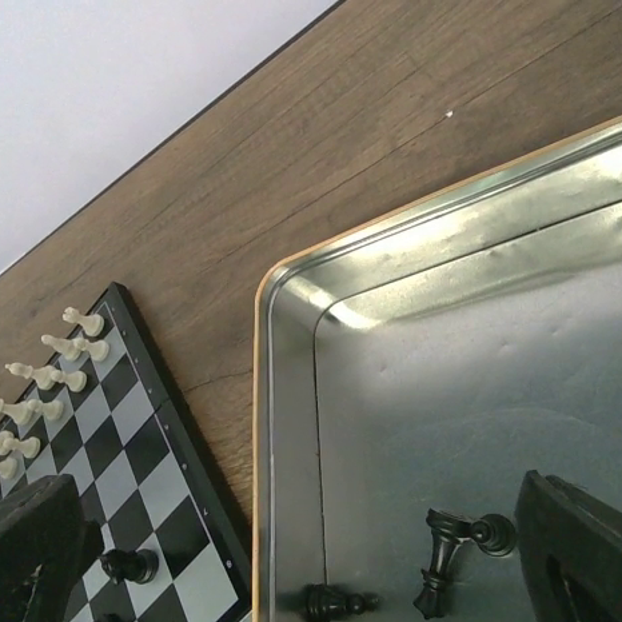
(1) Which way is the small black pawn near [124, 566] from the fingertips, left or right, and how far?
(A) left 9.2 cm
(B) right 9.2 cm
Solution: A
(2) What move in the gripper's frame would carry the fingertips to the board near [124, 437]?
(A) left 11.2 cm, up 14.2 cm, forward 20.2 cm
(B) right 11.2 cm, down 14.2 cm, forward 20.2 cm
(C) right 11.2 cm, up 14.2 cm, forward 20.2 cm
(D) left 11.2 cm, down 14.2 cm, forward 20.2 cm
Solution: D
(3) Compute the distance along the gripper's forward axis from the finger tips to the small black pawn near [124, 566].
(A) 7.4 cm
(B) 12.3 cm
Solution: B
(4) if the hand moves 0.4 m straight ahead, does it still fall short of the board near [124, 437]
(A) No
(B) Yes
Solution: A
